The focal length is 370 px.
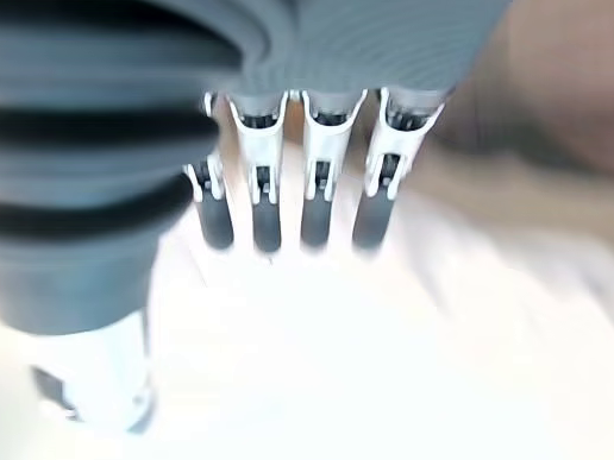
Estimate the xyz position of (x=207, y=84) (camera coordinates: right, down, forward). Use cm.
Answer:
(-1.7, -2.5, 6.7)

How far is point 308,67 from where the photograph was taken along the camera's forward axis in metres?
0.079

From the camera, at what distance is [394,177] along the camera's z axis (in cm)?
14.7

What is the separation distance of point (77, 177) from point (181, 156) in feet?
0.060

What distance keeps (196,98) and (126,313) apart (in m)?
0.067

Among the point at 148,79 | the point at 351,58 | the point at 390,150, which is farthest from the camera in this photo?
the point at 390,150

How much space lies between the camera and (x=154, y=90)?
0.199 feet

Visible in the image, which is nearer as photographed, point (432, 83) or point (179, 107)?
point (179, 107)

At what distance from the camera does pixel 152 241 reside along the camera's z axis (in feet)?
0.267

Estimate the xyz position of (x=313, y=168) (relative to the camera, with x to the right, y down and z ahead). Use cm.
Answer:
(0.2, -2.5, 15.6)

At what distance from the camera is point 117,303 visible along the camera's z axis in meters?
0.089

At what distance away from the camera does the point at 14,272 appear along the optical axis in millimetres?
72

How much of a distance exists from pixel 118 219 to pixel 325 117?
0.088 metres

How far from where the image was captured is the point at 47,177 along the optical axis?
5.8 cm

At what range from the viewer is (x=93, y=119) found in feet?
0.197

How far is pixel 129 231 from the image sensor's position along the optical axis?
74 mm

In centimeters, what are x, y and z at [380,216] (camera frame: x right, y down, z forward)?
(3.0, -0.5, 16.1)

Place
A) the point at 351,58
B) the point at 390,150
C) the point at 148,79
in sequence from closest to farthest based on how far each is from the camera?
the point at 148,79 → the point at 351,58 → the point at 390,150

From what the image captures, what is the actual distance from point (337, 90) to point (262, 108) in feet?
0.130

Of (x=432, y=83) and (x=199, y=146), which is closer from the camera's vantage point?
(x=199, y=146)

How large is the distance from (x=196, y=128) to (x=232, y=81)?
0.50 inches

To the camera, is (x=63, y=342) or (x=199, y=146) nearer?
(x=199, y=146)

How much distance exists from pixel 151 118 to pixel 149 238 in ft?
0.086
